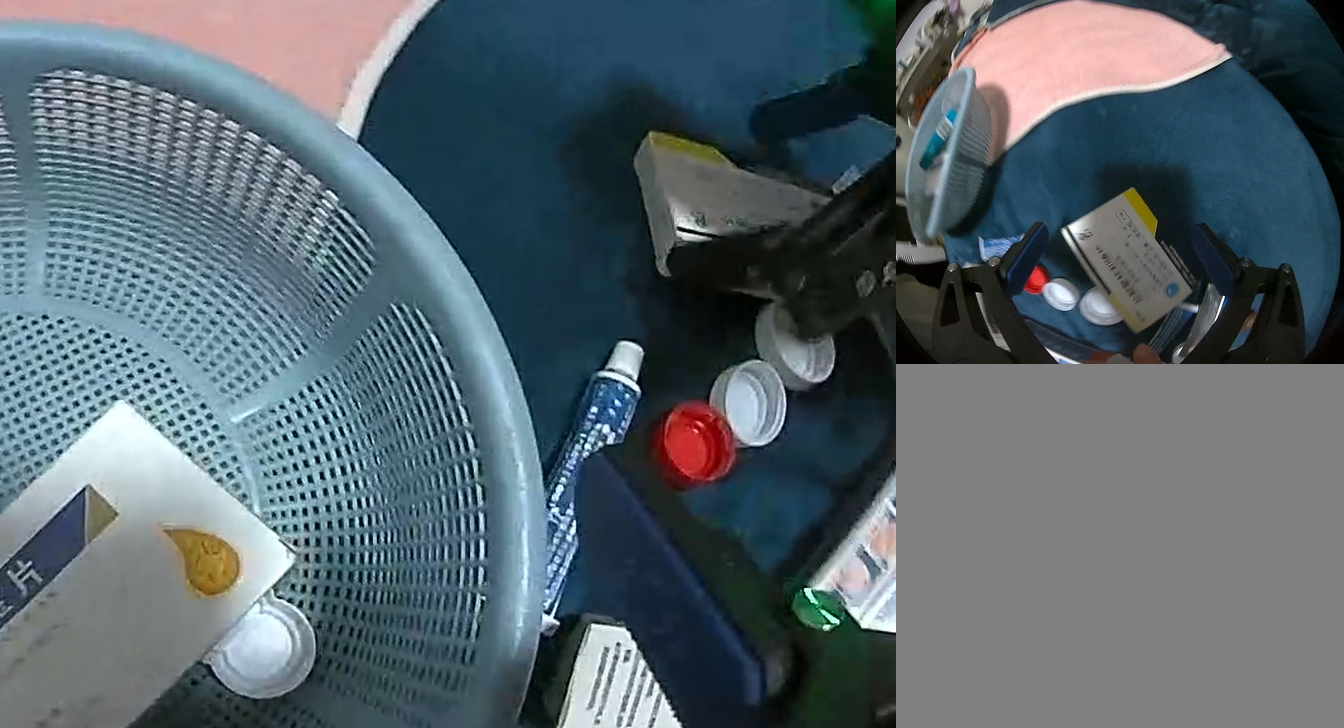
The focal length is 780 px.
the orange emblem at (210, 564) z distance from camera (mm): 164
range to the surface at (507, 709) (mm): 147
the small white bottle cap at (265, 651) distance from the surface at (641, 186) (mm): 205
the surface at (767, 202) camera range (mm): 272
camera-nearest of the round pale-blue perforated plastic basket at (63, 398) and the red bottle cap at (699, 443): round pale-blue perforated plastic basket
